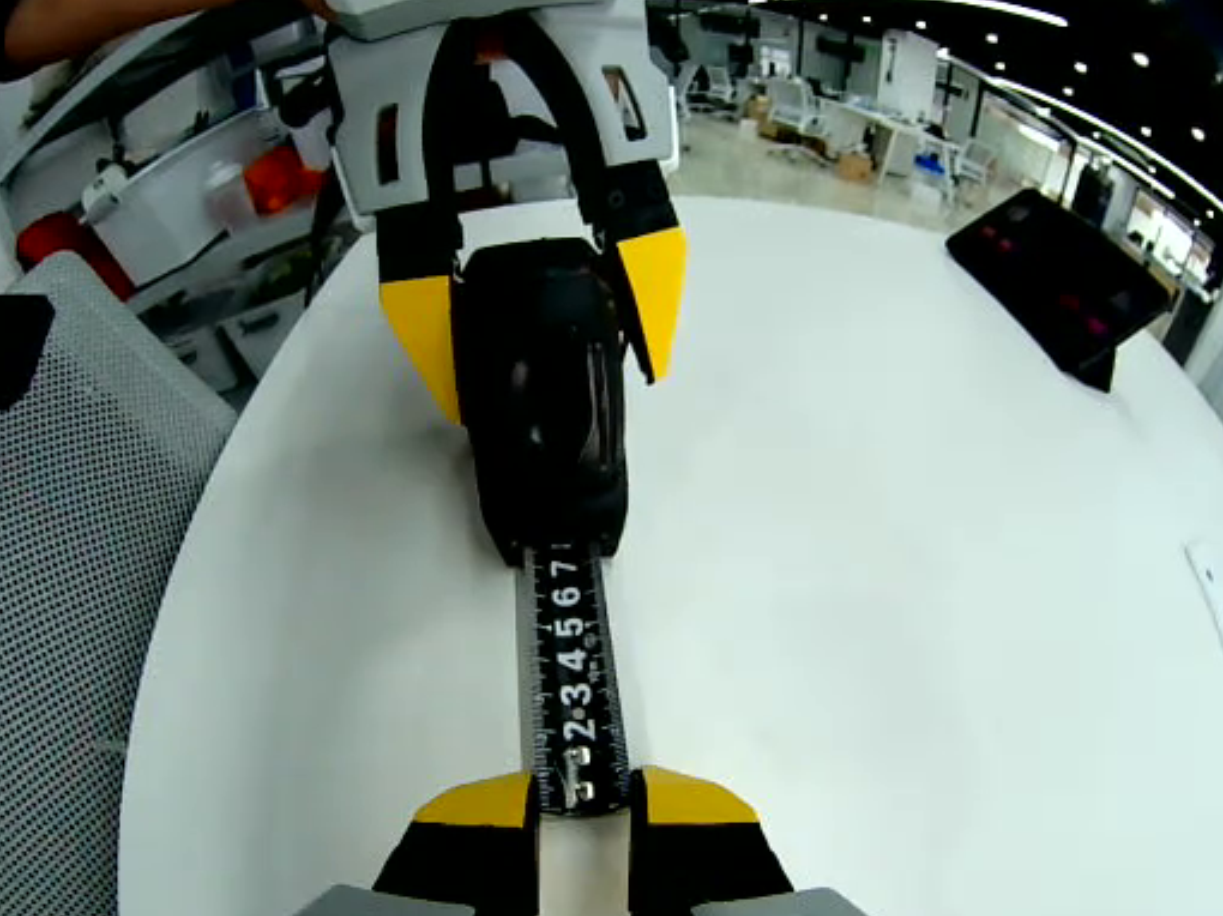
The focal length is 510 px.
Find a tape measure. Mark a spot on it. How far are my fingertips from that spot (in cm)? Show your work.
Where the fingertips would meet: pixel (601, 754), depth ≈ 12.5 cm
Tape measure: pixel (576, 751), depth ≈ 11.8 cm
Ahead = object depth - fingertip depth = 11.8 - 12.5 = -0.7 cm
Right of the fingertips ≈ -0.7 cm
Down from the fingertips ≈ -0.5 cm
Total distance = √(ahead² + right² + down²) = √((-0.7)² + (-0.7)² + (-0.5)²) = 1.1 cm
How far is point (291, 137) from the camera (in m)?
0.771
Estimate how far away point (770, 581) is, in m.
0.164
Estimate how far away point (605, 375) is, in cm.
12.5
